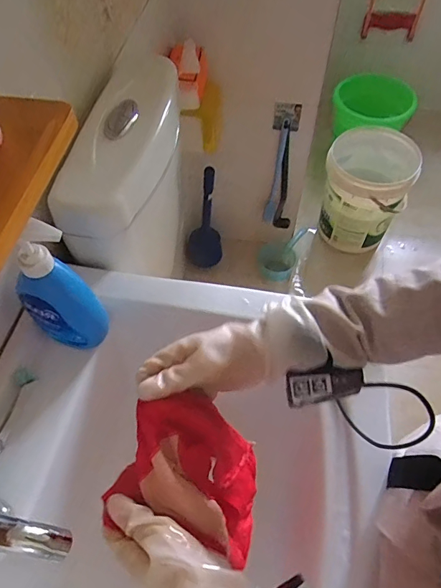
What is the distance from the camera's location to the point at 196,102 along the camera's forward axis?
1093mm

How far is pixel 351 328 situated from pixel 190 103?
2.990 feet

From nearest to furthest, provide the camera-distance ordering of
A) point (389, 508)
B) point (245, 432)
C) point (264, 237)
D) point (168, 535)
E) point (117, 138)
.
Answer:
point (168, 535) → point (389, 508) → point (117, 138) → point (245, 432) → point (264, 237)

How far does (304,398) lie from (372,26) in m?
2.33

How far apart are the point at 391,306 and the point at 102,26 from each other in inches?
27.11

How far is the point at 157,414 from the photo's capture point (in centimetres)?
36.5

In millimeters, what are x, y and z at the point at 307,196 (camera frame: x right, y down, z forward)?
(365, -391, 1758)

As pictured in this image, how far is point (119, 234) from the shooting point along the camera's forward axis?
638 millimetres

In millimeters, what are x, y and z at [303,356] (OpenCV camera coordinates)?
(74, 56, 361)

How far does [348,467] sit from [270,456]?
0.40 metres

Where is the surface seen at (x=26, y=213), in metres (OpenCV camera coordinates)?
(-0.158, -0.064, 0.351)

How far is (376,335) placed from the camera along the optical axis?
35.5 centimetres

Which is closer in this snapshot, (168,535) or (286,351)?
(168,535)

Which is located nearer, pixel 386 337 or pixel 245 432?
pixel 386 337

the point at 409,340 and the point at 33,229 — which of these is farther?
the point at 33,229

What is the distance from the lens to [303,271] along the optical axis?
5.727 feet

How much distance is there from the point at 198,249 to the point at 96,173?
3.506 feet

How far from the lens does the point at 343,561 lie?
0.44 metres

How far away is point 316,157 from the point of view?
5.874 ft

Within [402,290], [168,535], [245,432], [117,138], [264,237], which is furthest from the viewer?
[264,237]

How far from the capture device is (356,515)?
0.46 meters

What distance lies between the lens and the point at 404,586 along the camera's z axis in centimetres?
32.7

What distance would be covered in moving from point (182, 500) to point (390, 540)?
0.20m
